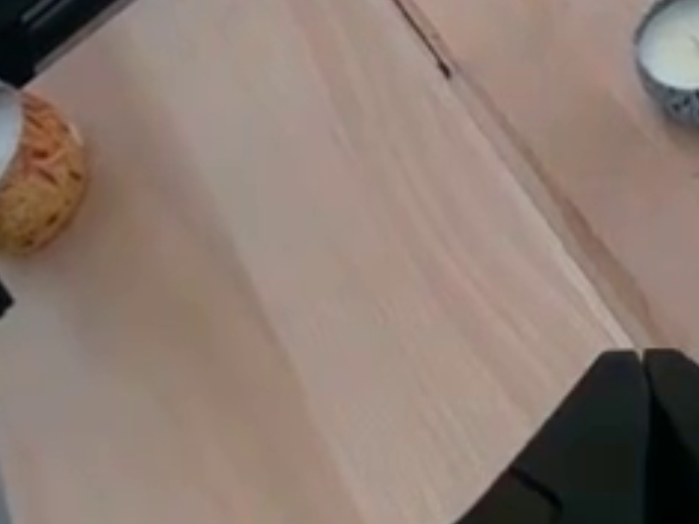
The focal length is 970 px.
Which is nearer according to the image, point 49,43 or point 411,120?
point 411,120

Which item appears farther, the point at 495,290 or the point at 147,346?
the point at 147,346

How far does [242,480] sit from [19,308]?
5.01 inches

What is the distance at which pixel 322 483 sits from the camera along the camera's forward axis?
11.23 inches

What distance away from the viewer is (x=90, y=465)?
0.333 metres

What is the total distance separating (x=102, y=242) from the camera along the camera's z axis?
14.61 inches

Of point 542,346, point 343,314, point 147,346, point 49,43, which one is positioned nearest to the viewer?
point 542,346

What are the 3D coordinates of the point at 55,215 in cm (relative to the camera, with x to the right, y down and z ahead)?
(-10.3, -1.7, 37.4)

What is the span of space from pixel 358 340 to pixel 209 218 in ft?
0.266

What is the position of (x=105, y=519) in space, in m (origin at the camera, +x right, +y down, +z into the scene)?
(-0.073, 0.079, 0.321)

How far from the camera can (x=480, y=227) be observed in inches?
11.43

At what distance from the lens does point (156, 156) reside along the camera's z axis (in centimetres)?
37.5

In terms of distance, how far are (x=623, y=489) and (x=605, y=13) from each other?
448 millimetres

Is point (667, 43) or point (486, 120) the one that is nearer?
point (667, 43)

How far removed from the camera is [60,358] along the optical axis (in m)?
0.359

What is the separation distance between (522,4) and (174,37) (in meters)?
0.201

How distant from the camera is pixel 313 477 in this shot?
0.288 m

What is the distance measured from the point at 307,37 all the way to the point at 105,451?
15.7 cm

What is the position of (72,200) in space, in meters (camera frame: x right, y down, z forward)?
(-0.098, -0.023, 0.378)

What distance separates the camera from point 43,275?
0.381 m

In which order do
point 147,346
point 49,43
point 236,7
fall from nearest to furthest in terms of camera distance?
point 147,346, point 236,7, point 49,43

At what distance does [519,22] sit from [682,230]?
0.521ft

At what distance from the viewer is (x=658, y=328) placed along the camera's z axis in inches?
15.75
